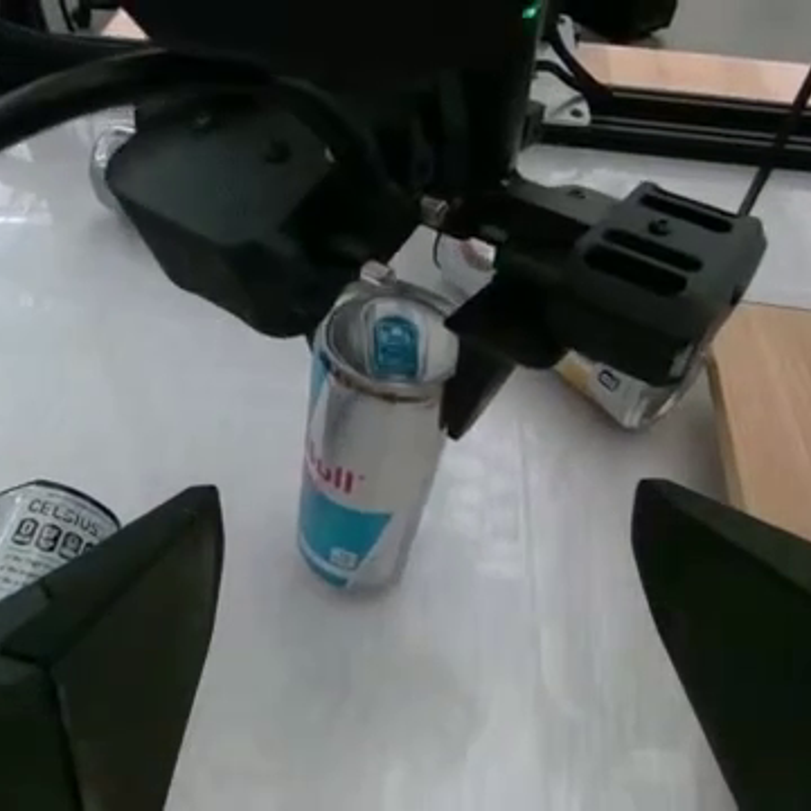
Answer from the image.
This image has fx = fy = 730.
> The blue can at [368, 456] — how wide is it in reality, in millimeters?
48 mm
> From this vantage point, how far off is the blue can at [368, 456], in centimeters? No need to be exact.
25 cm
